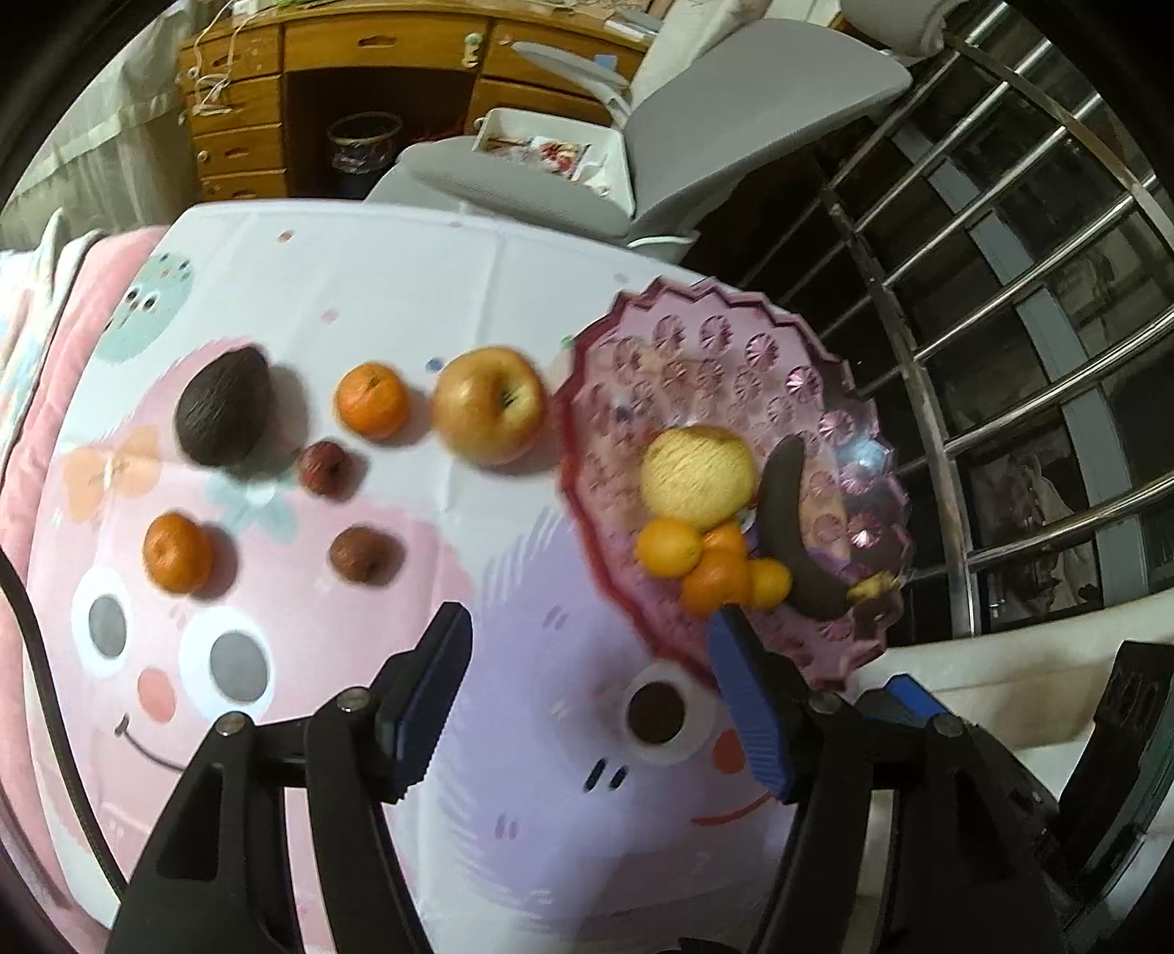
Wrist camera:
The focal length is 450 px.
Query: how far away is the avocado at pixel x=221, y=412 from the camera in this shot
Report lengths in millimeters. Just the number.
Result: 175
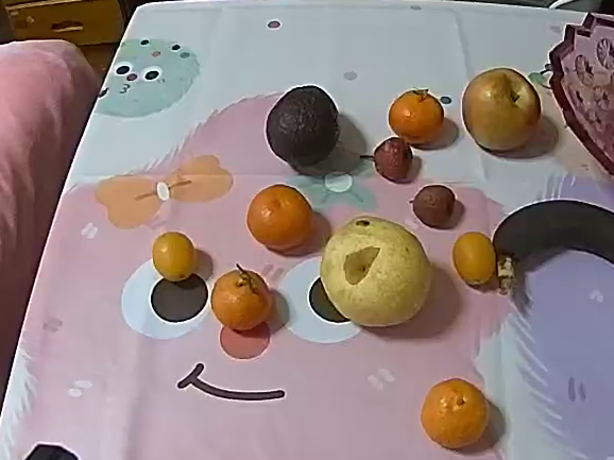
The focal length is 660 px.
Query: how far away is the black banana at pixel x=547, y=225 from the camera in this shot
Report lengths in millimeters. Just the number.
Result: 460
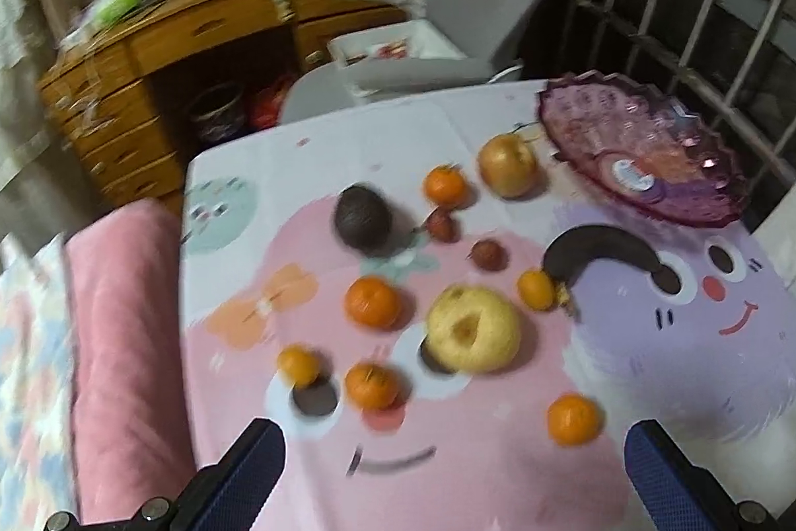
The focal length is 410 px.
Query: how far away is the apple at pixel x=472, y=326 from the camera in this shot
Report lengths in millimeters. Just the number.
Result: 296
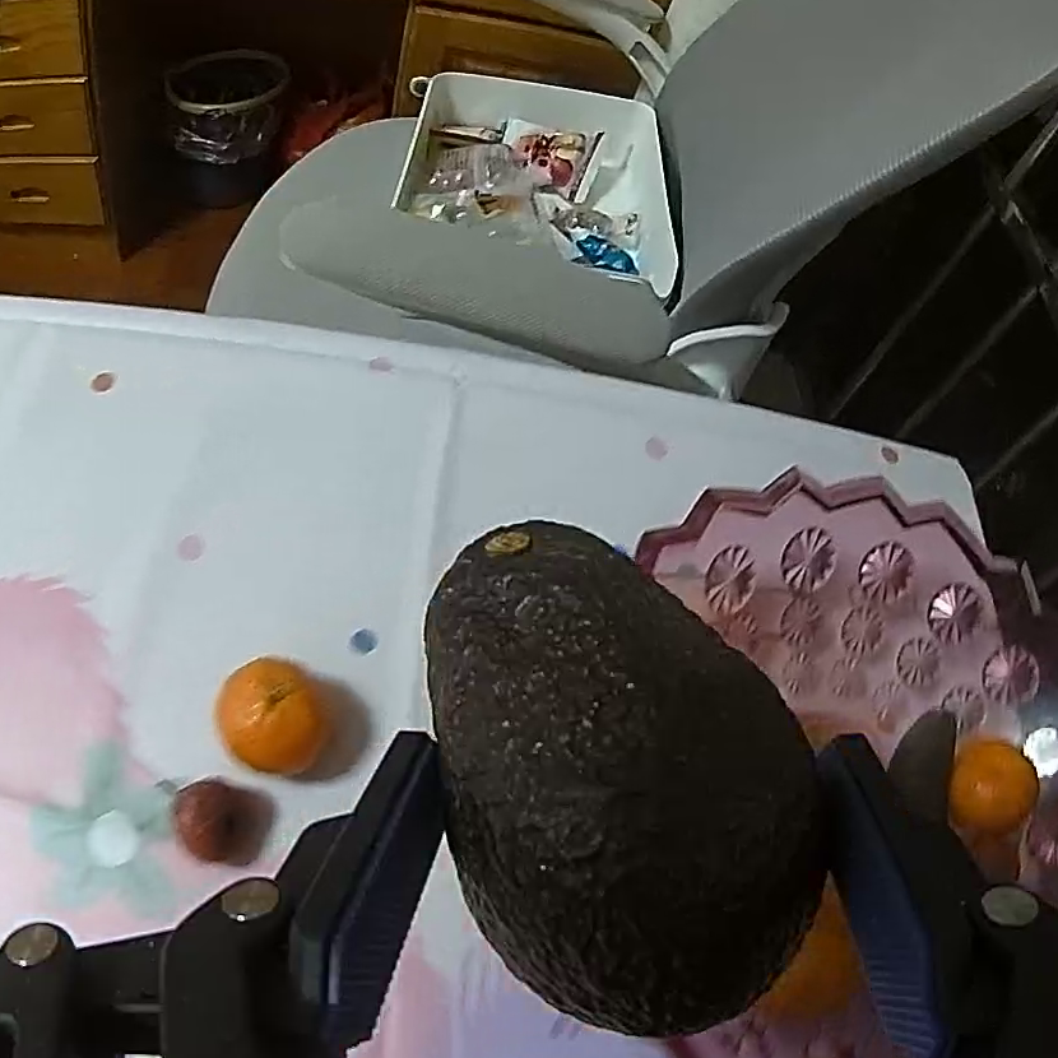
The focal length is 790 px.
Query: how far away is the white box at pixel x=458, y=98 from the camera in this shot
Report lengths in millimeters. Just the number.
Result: 741
